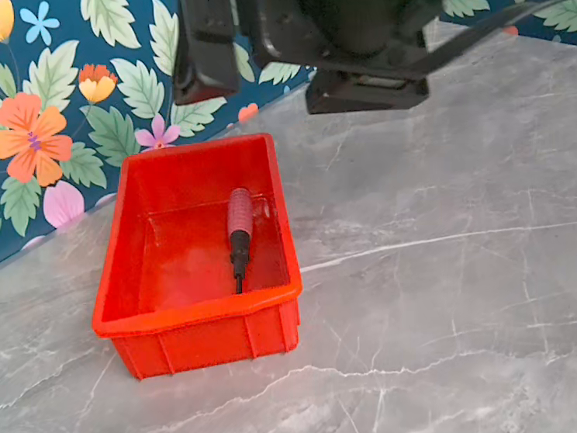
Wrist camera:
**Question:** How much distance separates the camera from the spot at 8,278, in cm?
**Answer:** approx. 45.8 centimetres

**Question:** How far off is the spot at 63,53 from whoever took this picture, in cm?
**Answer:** approx. 49.4 centimetres

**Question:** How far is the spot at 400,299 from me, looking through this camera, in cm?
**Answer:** approx. 38.1 centimetres

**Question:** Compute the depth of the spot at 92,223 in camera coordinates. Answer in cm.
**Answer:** approx. 50.7 centimetres

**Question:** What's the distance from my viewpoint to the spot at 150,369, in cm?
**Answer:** approx. 34.7 centimetres

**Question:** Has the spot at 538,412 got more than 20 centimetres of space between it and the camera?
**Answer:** yes

